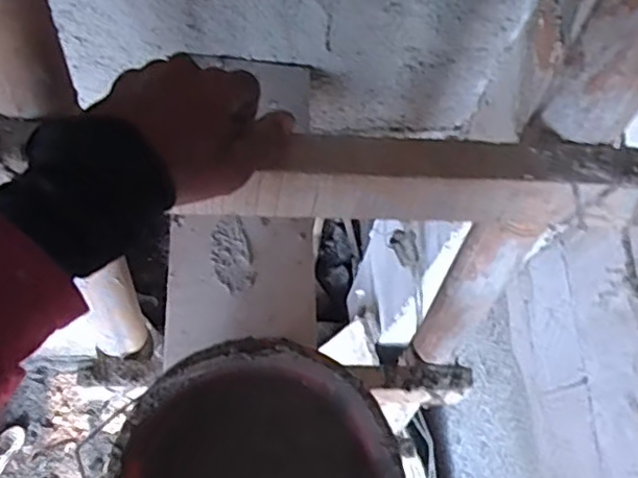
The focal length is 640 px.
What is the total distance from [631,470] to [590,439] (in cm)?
12.6

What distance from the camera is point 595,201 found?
0.447m

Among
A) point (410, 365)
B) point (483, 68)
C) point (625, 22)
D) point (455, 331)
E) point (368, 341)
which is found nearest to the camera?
point (625, 22)

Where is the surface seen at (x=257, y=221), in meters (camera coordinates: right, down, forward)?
(-0.073, -0.020, 0.760)

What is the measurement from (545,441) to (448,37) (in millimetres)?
882

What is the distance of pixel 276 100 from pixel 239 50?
0.078 metres

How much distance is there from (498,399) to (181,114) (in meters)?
1.387

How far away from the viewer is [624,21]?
36.8 centimetres

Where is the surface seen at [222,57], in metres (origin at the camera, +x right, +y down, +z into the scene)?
(-0.123, -0.233, 0.818)

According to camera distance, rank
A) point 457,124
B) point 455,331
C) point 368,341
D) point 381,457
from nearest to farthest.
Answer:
point 381,457
point 455,331
point 457,124
point 368,341

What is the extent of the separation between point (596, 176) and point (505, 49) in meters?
0.480

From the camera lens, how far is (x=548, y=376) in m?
1.297

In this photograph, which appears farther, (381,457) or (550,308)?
(550,308)

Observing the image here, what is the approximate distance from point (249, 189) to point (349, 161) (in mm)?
69

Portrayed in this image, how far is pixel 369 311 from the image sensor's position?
7.278 feet

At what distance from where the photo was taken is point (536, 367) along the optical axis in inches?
53.67

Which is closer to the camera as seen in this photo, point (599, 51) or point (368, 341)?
point (599, 51)

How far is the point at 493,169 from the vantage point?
43.4 centimetres

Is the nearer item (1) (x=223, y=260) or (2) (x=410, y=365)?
(1) (x=223, y=260)

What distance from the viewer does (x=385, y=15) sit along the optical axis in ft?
2.521

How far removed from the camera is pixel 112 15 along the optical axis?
743 millimetres

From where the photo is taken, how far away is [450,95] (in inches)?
38.28

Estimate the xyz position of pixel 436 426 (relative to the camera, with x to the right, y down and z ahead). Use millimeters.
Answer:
(420, 668, 2300)
